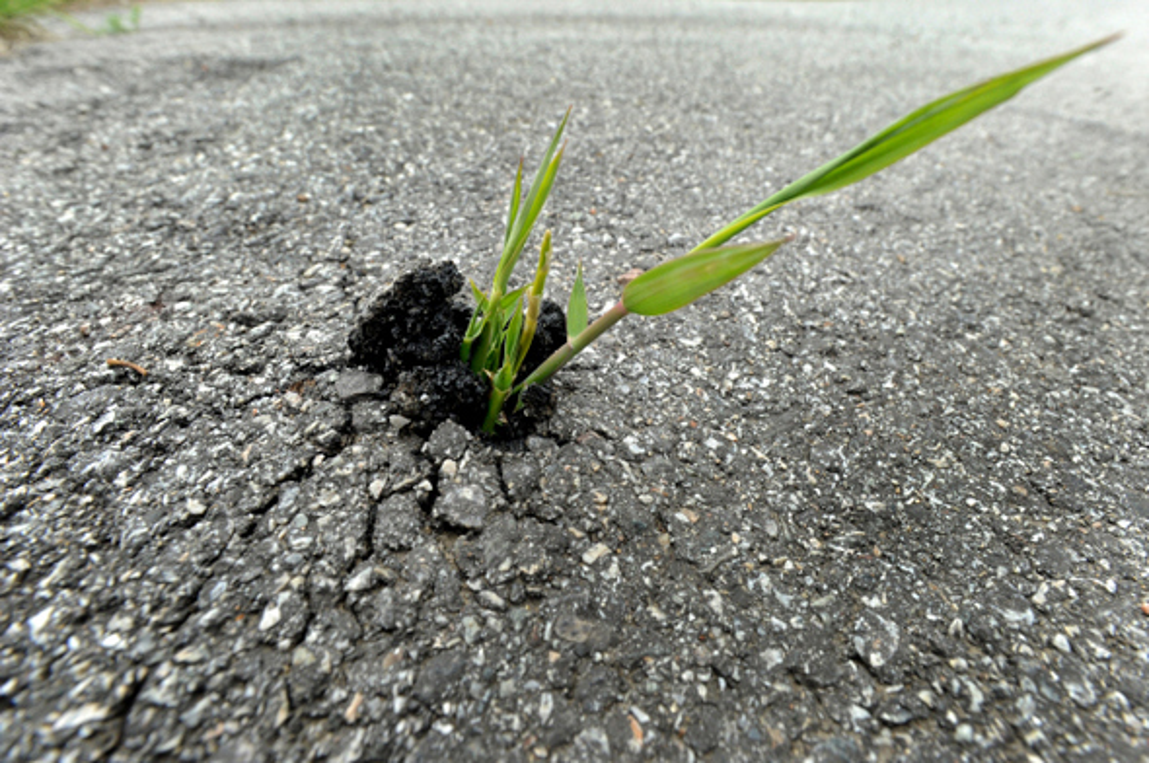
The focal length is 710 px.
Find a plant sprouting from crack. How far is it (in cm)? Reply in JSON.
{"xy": [702, 263], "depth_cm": 15.0}
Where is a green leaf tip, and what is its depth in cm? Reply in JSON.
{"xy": [904, 139], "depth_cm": 14.2}
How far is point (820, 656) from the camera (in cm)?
17.3
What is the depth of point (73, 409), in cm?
20.6
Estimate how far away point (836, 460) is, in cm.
21.9
